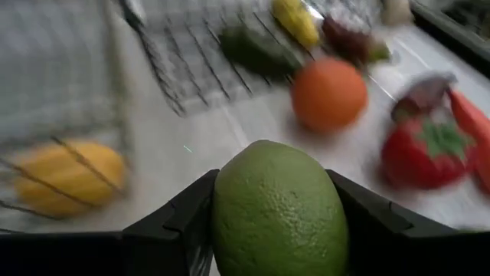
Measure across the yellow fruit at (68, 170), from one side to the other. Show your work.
Physical span ~ 5.8 cm
Opposite edges: (64, 146), (76, 214)
Span in the image = sqrt((76 - 64)**2 + (214 - 146)**2) = 69 px
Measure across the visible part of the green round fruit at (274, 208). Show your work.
Physical span ~ 4.2 cm
Opposite edges: (212, 208), (342, 208)
Span in the image = 342 - 212 = 130 px
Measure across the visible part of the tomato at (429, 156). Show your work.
Physical span ~ 6.1 cm
Opposite edges: (429, 119), (429, 188)
Span in the image = 188 - 119 = 69 px
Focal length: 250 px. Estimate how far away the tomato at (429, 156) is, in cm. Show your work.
Depth = focal length * physical span / span in the image = 250 * 6.1 / 69 = 22.1 cm
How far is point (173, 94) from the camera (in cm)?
30.4
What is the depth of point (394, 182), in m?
0.231
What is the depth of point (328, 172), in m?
0.101
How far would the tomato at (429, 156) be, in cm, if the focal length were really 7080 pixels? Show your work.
Depth = focal length * physical span / span in the image = 7080 * 6.1 / 69 = 625.9 cm
